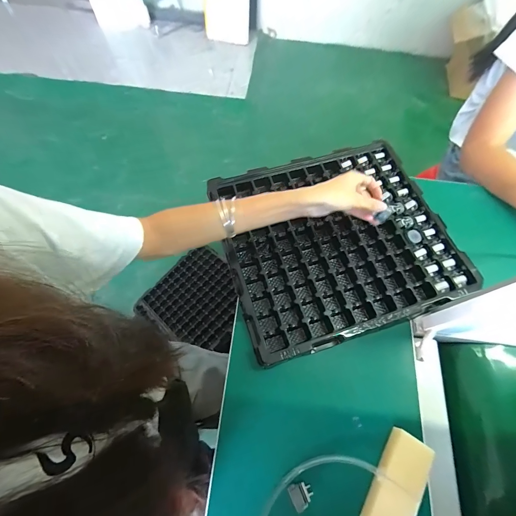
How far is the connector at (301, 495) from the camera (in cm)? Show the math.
Edges: (291, 483), (303, 512)
Physical span ≈ 4.1 cm
Span in pixels = √((303 − 291)² + (512 − 483)²) = 31 px
Focal length ≈ 280 px
Distance = focal length × physical span ÷ span in pixels = 280 × 4.1 ÷ 31 = 37.0 cm
